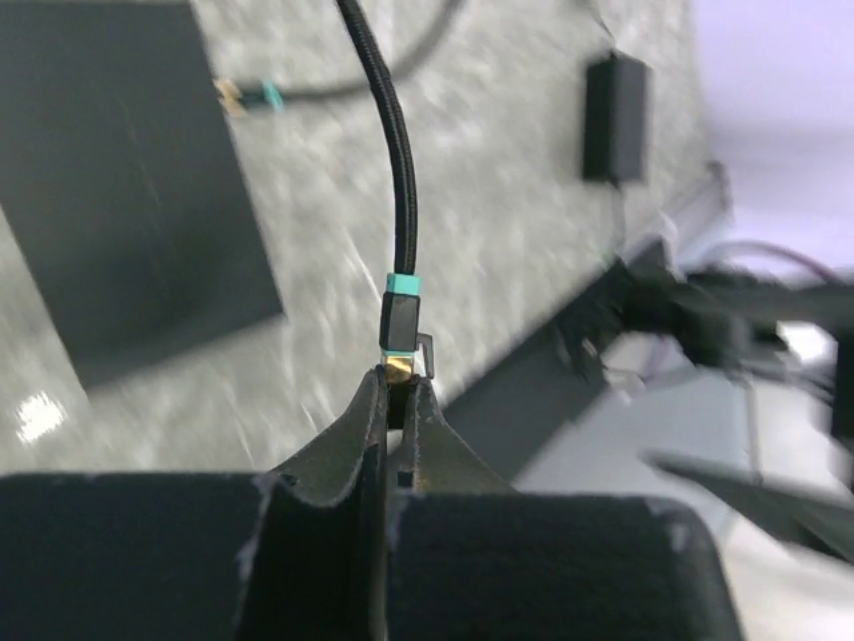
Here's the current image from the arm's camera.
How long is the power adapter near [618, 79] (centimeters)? 10.7
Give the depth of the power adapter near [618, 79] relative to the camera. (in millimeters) 440
